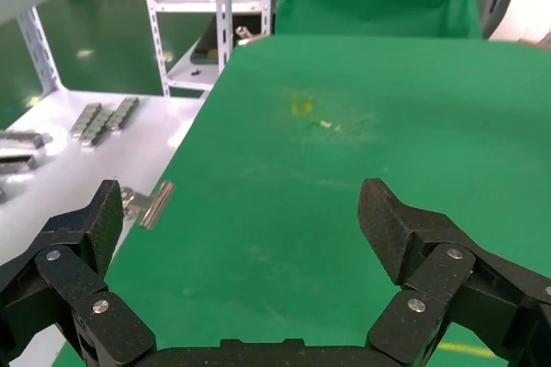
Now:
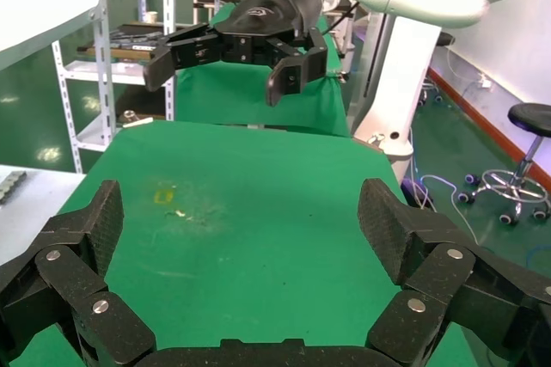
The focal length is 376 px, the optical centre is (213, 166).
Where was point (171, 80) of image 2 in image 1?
[269, 4]
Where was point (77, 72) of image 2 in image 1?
[168, 4]
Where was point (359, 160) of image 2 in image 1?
[534, 64]
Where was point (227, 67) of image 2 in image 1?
out of view
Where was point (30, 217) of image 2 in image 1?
[149, 141]
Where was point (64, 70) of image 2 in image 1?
[154, 2]
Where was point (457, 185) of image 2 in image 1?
out of view
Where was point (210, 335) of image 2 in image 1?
hidden
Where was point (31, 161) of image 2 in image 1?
hidden
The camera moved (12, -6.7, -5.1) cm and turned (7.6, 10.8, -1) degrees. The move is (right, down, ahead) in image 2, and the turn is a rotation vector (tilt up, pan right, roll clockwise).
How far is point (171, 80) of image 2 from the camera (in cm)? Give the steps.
Match in image 1: (269, 4)
Lens distortion: small
Corrected for the turn = (269, 4) rotated by (-7.6, -10.8, 1) degrees = (199, 62)
Disparity in x = 199 − 171 = 28 px
Pixels from centre = 199 − 213 = -14 px
Depth = (focal length × move right − pixels from centre × move ahead) ÷ disparity = (376 × 12 − (-14) × (-5.1)) ÷ 28 = (4512 − 71.4) ÷ 28 = 4440.6 ÷ 28 = 158.6 cm
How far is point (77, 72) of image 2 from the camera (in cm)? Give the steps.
Match in image 1: (168, 4)
Lens distortion: small
Corrected for the turn = (168, 4) rotated by (-7.6, -10.8, 1) degrees = (100, 54)
Disparity in x = 100 − 77 = 23 px
Pixels from centre = 100 − 213 = -113 px
Depth = (focal length × move right − pixels from centre × move ahead) ÷ disparity = (376 × 12 − (-113) × (-5.1)) ÷ 23 = (4512 − 576.3) ÷ 23 = 3935.7 ÷ 23 = 171.1 cm
